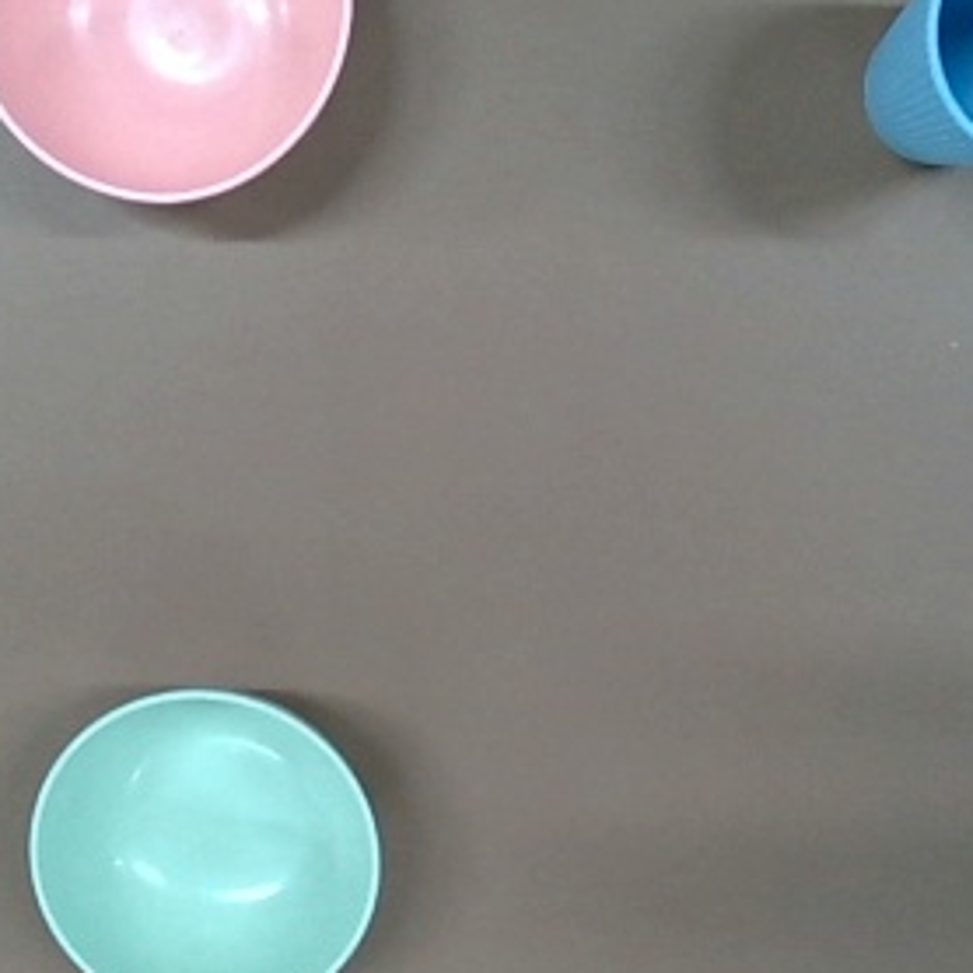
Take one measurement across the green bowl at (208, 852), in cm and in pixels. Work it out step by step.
Real size ≈ 13.4 cm
Edge pixels: (33, 855), (376, 855)
Apparent size = 376 − 33 = 343 px
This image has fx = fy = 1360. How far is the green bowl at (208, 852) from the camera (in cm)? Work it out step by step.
Depth = focal length × real size / apparent size = 1360 × 13.4 / 343 = 53.1 cm
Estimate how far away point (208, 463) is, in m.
0.544
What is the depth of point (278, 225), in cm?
52.5
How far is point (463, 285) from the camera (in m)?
0.527
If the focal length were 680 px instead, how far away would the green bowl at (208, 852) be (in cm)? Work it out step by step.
Depth = focal length × real size / apparent size = 680 × 13.4 / 343 = 26.6 cm
